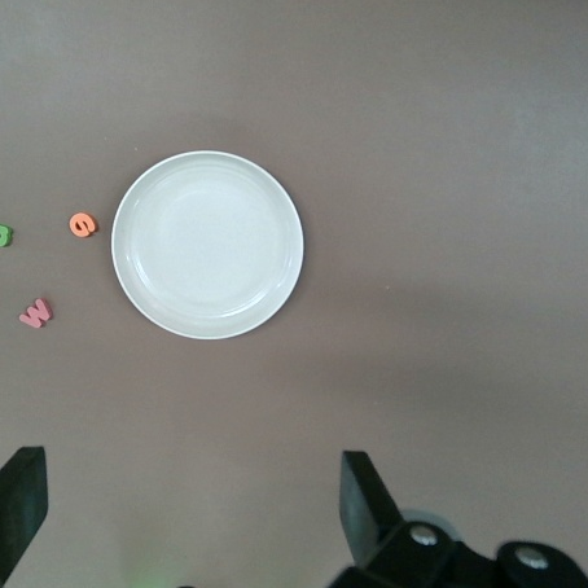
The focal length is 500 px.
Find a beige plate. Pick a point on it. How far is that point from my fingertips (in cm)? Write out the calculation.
Where the fingertips would meet: at (198, 461), depth ≈ 16.4 cm
Beige plate: at (209, 244), depth ≈ 53.7 cm
Ahead = object depth − fingertip depth = 53.7 − 16.4 = 37.3 cm
Right of the fingertips ≈ -1.3 cm
Down from the fingertips ≈ -9.7 cm
Total distance = √(ahead² + right² + down²) = √(37.3² + (-1.3)² + (-9.7)²) = 38.6 cm
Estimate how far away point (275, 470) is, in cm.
60.9
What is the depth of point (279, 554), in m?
0.639
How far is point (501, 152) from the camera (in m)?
0.506
